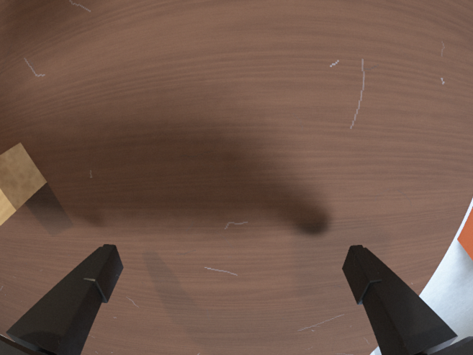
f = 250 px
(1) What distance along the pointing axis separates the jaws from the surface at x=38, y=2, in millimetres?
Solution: 14 mm
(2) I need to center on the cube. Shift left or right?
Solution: left
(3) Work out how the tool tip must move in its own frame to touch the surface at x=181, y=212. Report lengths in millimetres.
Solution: left: 25 mm; up: 12 mm; forward: 20 mm
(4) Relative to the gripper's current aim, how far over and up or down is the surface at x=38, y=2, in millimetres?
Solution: left: 85 mm; up: 117 mm
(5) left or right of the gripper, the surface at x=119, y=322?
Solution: left
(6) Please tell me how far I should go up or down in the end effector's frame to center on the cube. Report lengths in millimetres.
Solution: up: 37 mm
